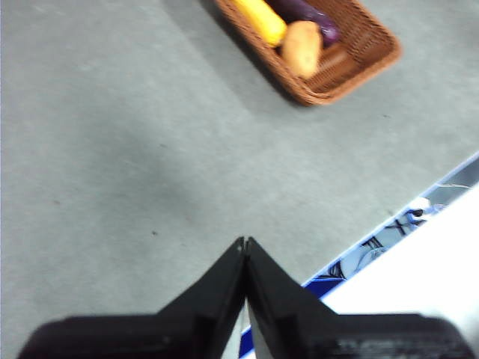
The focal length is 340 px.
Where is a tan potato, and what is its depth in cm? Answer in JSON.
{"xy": [301, 49], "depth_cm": 48.1}
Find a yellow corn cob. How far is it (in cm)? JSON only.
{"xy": [260, 19], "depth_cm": 49.3}
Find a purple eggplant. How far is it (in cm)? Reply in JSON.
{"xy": [310, 17], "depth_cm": 51.5}
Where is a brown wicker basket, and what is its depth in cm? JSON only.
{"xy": [352, 64], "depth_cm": 54.2}
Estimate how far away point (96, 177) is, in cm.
43.3
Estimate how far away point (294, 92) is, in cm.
47.2
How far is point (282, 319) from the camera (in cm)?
6.8
